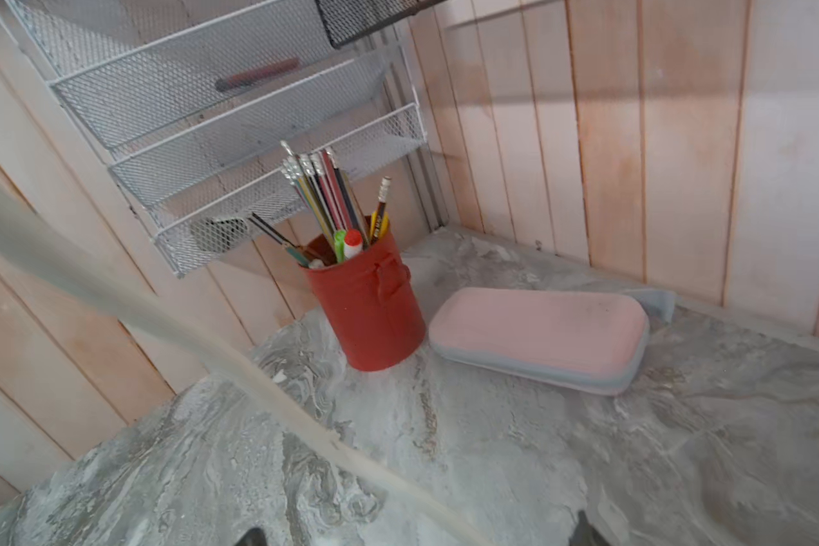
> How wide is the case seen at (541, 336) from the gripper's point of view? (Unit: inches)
About 3.0 inches
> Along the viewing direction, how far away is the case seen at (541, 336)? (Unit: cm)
About 33.2 centimeters
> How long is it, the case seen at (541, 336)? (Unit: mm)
About 177 millimeters
